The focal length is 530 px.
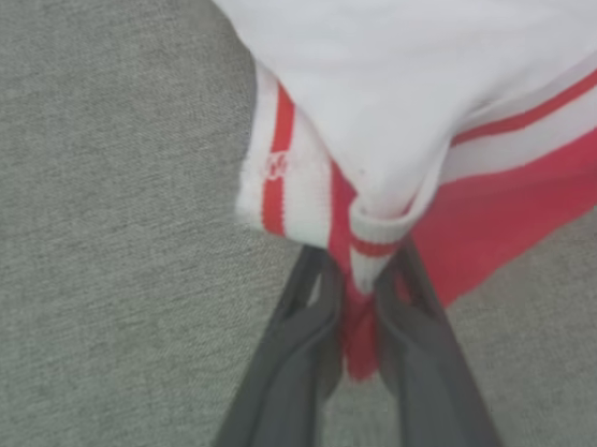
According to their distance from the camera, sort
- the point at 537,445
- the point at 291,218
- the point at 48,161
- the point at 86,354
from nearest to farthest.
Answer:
the point at 291,218 → the point at 537,445 → the point at 86,354 → the point at 48,161

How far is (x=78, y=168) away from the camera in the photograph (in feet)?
0.593

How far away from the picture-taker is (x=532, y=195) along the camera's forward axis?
150mm

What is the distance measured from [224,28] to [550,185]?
0.405ft

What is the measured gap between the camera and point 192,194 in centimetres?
17.2

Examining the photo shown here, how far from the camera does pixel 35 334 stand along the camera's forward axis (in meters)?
0.167

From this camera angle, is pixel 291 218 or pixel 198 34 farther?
pixel 198 34

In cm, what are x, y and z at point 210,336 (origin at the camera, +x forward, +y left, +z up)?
(15.9, 2.4, -3.2)

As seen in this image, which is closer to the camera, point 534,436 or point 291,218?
point 291,218

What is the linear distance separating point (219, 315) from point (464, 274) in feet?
0.238

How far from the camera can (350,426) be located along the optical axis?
0.488 ft

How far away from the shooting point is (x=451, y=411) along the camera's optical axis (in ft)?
0.209

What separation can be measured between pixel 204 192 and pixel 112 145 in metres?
0.036

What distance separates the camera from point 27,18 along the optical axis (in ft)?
0.671

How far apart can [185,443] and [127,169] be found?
85 mm

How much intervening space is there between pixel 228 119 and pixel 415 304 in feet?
0.370

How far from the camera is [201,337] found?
16.0 centimetres

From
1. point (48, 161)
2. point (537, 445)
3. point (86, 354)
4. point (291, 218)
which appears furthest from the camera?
point (48, 161)

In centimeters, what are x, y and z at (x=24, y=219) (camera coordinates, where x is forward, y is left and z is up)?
(17.8, 8.4, 0.2)

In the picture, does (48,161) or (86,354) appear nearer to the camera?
(86,354)

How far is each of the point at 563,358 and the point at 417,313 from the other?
90 millimetres

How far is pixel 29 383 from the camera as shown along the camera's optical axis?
0.163 metres

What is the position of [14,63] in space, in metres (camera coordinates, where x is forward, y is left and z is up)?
(0.198, 0.099, 0.057)
